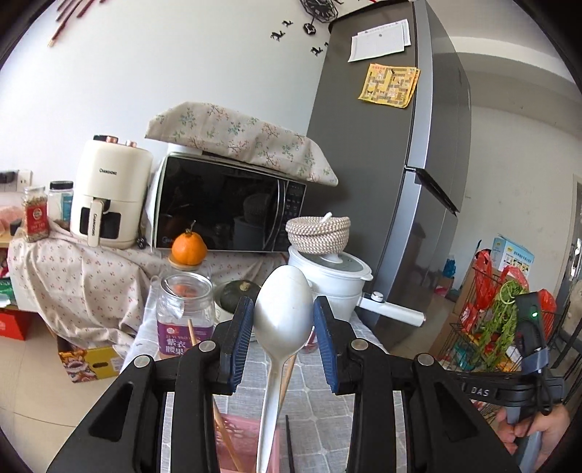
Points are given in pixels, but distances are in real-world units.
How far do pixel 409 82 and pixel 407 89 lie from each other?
1.27 inches

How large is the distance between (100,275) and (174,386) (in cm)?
57.7

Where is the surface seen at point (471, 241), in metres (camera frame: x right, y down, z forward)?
(2.320, -0.049, 2.052)

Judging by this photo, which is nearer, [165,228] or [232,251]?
[165,228]

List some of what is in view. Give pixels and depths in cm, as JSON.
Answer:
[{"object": "white spoon", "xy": [283, 309], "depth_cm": 11.7}]

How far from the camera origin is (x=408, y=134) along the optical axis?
606 millimetres

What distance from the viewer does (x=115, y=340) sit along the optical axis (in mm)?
479

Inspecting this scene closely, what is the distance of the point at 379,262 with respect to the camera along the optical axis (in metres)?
0.709

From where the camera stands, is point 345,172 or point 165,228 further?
point 345,172

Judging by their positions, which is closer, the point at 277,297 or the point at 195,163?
the point at 277,297

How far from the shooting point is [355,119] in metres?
0.783

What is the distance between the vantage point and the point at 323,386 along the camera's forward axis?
37.9 centimetres

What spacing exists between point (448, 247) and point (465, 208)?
5.547ft

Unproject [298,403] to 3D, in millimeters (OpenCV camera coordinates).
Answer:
(26, 283, 328)

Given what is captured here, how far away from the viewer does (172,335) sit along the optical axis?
299 mm

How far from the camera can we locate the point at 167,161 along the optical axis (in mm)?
468

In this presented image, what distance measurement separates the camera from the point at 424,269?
88.2 cm

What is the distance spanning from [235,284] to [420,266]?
0.758m
